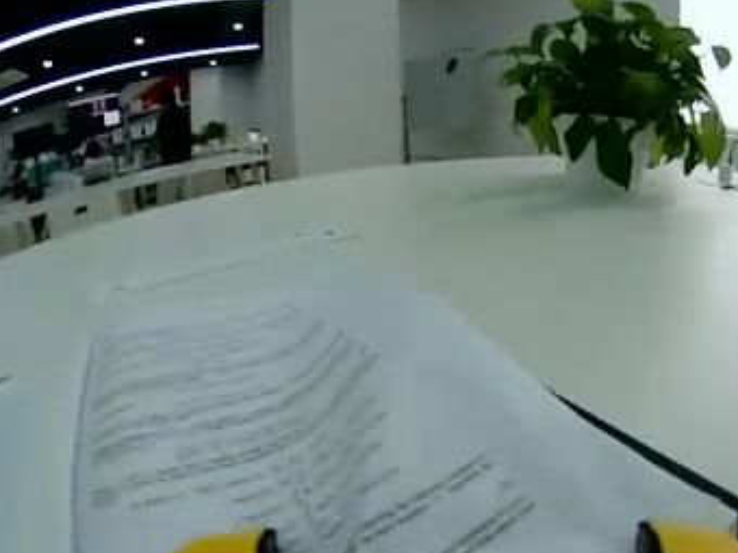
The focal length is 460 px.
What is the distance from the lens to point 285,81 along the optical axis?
8.565 feet

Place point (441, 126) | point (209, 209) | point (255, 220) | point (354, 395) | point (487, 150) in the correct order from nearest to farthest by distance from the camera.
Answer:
point (354, 395), point (255, 220), point (209, 209), point (487, 150), point (441, 126)

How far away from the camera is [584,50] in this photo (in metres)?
0.59

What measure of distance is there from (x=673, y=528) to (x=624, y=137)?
1.980 feet

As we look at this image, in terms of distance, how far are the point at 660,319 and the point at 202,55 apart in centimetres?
706.9

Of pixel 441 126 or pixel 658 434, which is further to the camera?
pixel 441 126

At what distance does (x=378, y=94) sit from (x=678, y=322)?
284.9 centimetres

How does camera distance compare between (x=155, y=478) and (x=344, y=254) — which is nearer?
(x=155, y=478)

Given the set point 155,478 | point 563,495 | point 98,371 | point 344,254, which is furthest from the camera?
point 344,254

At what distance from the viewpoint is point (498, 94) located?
2.82 m

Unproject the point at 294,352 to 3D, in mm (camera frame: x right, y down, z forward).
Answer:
(-38, 37, 224)

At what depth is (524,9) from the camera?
2.55 meters

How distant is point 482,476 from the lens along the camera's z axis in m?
0.13

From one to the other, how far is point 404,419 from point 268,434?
0.05m

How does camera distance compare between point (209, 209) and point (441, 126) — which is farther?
point (441, 126)

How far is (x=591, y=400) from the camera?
0.575 ft

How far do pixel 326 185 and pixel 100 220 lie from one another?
1.63 metres

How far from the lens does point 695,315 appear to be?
0.779 ft

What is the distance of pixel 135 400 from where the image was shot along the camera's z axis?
19.3 centimetres

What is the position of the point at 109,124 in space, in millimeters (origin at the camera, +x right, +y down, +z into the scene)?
(-2861, -1671, 4187)

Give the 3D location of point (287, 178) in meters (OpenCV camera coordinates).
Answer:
(-0.524, -0.616, 2.822)

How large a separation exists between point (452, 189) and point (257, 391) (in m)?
0.59

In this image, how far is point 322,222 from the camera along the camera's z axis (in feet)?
1.82
